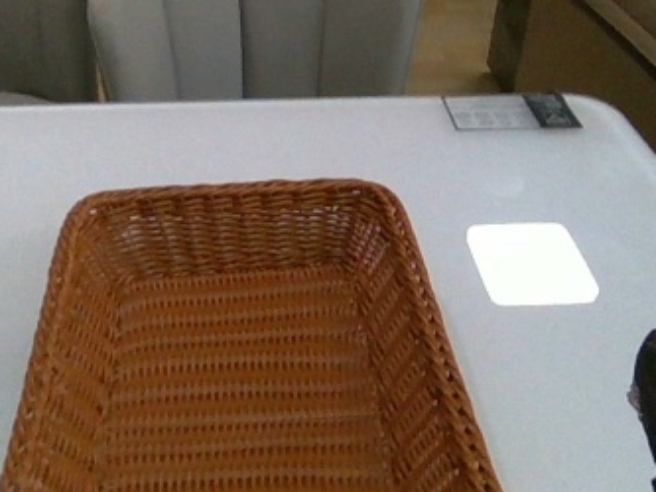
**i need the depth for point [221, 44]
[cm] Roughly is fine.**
around 114 centimeters

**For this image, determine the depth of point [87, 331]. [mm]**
around 495 millimeters

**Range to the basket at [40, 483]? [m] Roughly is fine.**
around 0.39 meters

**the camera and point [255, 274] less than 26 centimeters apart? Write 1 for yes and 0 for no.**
0

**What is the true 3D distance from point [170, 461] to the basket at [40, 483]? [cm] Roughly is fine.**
around 8 centimeters

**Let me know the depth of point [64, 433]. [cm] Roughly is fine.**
around 43 centimeters

